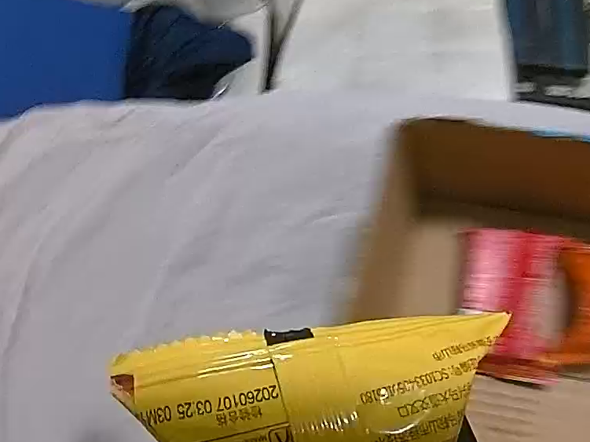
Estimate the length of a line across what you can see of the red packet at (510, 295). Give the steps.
Actual size ~ 10.2 cm
Endpoints: (505, 379), (514, 230)
Size in pixels = sqrt((514 - 505)**2 + (379 - 230)**2) = 149 px
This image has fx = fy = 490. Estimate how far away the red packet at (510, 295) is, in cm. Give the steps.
Distance = focal length * actual size / size in pixels = 490 * 10.2 / 149 = 33.5 cm
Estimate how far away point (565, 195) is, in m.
0.311
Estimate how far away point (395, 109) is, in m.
0.398
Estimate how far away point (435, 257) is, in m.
0.358
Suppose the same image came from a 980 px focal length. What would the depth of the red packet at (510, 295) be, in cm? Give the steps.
Distance = focal length * actual size / size in pixels = 980 * 10.2 / 149 = 67.1 cm
